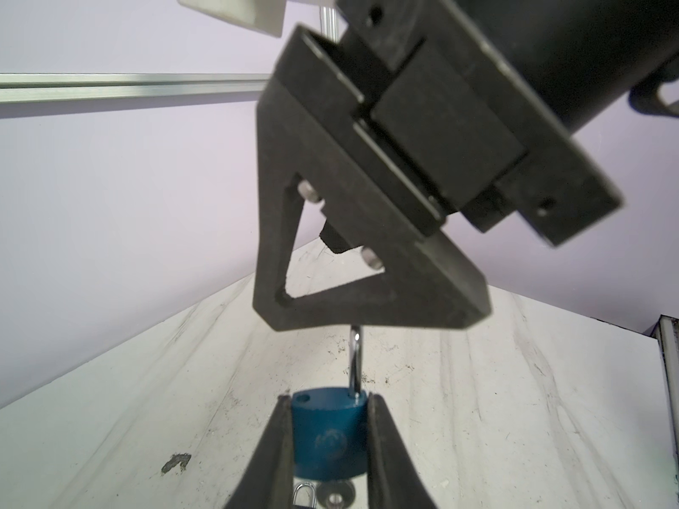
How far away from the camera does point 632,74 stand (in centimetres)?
6.5

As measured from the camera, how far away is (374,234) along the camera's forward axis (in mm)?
65

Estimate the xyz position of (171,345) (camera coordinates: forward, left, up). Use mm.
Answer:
(501, 297, -151)

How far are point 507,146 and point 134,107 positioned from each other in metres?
0.581

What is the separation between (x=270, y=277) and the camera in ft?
0.326

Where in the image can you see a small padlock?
(304,488)

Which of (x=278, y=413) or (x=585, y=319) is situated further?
(x=585, y=319)

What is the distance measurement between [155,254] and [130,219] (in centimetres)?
7.5

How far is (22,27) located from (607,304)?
99.7cm

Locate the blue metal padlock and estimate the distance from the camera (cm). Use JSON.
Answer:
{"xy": [325, 446], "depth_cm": 9.0}

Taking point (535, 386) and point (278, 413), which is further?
point (535, 386)

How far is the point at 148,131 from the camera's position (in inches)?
18.86

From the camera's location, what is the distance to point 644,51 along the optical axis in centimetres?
6.2

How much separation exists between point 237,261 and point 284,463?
0.655 m

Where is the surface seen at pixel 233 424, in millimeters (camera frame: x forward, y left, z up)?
(376, 140, -209)

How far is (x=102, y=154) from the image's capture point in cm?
44.1

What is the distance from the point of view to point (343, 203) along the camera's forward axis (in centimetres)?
6.5

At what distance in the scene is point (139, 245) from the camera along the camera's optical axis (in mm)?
515

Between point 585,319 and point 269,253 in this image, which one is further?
point 585,319
